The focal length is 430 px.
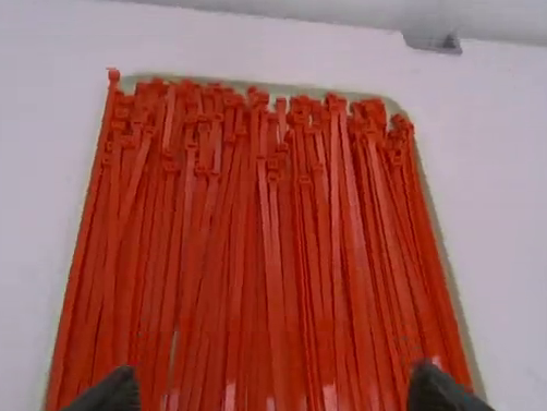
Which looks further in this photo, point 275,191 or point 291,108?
point 291,108

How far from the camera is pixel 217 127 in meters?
0.350

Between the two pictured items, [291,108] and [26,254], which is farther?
[291,108]

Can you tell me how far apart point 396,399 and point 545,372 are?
118 millimetres

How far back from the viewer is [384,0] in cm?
48.2

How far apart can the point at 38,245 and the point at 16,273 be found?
22 millimetres

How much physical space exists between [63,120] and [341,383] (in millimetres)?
287

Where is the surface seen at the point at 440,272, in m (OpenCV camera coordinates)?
(0.123, 0.049, 0.309)

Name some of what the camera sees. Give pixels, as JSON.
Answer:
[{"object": "thin red plastic cable ties", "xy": [264, 248]}]

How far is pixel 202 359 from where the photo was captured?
25.0cm

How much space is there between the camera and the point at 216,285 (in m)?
0.276

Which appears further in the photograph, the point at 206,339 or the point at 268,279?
the point at 268,279

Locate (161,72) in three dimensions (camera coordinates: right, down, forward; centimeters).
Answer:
(-10.0, -11.9, 38.8)

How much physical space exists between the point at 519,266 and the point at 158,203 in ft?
0.930

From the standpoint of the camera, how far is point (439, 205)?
0.356m

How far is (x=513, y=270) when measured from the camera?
33.0cm

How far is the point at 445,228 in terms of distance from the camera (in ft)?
1.125

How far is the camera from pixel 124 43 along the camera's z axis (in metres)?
0.406
